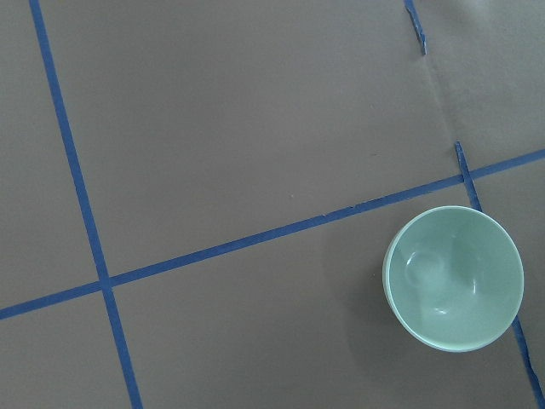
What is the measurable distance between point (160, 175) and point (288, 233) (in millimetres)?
147

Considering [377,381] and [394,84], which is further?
[394,84]

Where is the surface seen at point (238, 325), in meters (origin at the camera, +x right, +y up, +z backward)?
(-0.036, -0.122, -0.405)

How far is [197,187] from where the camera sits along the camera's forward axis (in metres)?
0.416

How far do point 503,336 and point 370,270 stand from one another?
16.1 centimetres

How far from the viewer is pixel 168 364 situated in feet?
1.299

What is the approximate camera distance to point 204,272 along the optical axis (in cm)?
40.8

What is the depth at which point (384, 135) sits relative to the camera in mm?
437

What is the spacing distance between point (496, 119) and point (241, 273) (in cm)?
33.5

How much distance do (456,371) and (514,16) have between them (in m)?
0.412

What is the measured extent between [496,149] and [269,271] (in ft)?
0.947

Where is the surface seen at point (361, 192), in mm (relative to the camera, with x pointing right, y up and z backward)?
(96, 16, -429)

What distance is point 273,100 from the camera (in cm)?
43.2

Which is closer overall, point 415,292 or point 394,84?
point 415,292

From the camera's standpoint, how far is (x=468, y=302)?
41.2 cm

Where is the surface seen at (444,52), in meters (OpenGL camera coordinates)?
(0.197, 0.177, -0.453)

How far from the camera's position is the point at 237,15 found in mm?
438

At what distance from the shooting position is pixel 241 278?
410 millimetres

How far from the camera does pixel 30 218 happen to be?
40.0 centimetres

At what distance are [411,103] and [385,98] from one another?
31 millimetres

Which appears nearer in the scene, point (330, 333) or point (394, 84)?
point (330, 333)
